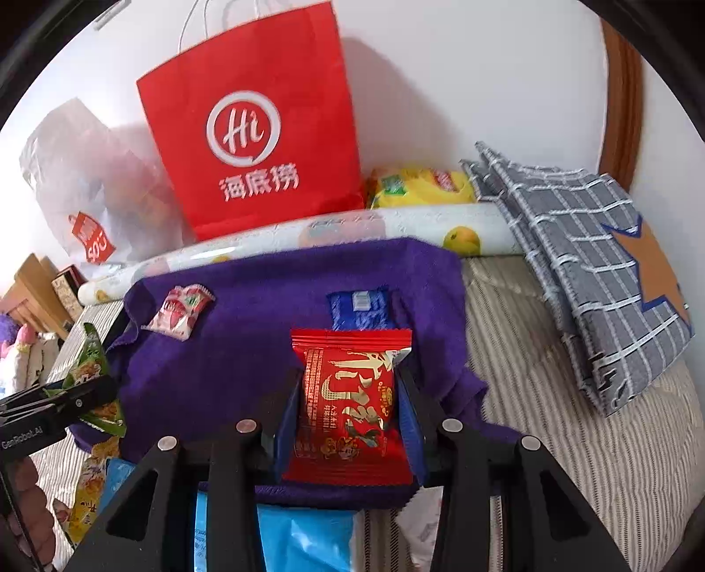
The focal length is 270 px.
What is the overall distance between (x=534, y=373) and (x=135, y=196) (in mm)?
475

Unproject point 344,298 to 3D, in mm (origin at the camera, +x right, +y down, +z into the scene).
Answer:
(-3, -6, 223)

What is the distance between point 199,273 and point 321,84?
0.23m

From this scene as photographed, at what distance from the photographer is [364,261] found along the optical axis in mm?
244

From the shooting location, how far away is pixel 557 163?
30.5cm

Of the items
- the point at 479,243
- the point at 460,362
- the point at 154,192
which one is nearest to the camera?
the point at 460,362

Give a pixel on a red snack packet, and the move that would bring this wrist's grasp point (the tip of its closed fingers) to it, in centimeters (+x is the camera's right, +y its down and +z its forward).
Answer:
(348, 396), offset (-0.1, -0.2, -2.9)

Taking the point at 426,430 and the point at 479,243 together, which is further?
the point at 479,243

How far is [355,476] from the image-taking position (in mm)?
94

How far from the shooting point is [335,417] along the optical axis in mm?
97

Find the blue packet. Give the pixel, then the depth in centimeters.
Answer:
(358, 310), 20.9 centimeters

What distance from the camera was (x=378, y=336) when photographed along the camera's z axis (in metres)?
0.12

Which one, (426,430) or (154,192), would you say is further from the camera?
(154,192)

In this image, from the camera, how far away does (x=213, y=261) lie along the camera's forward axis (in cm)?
26.0

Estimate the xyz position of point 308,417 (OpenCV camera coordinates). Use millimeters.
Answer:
(-15, 43, 98)

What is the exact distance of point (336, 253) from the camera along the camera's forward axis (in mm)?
246

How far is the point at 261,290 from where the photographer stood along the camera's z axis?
0.853 ft

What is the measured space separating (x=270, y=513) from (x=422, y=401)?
0.08 m

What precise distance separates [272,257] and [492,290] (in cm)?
21.4
